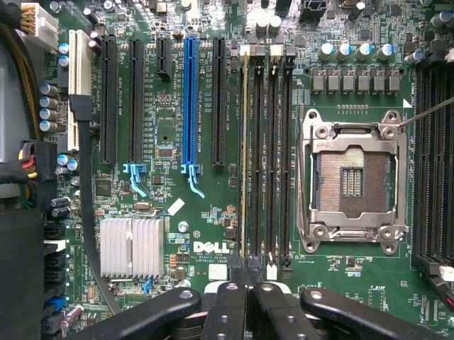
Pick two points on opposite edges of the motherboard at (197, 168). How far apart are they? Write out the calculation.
Actual size ≈ 28.0 cm
Edge pixels: (57, 168), (448, 168)
Apparent size = 448 - 57 = 391 px
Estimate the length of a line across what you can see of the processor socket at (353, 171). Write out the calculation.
Actual size ≈ 8.2 cm
Edge pixels: (352, 241), (354, 123)
Apparent size = sqrt((354 - 352)^2 + (241 - 123)^2) = 118 px
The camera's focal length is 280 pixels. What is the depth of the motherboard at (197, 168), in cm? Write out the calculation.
Depth = focal length * actual size / apparent size = 280 * 28.0 / 391 = 20.1 cm
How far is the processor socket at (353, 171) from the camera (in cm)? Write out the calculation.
Depth = focal length * actual size / apparent size = 280 * 8.2 / 118 = 19.5 cm
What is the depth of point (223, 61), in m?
0.195
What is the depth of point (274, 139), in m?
0.200
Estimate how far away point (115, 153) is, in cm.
20.7
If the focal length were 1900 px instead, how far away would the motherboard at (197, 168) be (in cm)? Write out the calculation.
Depth = focal length * actual size / apparent size = 1900 * 28.0 / 391 = 136.1 cm
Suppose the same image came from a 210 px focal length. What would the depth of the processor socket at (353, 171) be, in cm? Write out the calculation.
Depth = focal length * actual size / apparent size = 210 * 8.2 / 118 = 14.6 cm
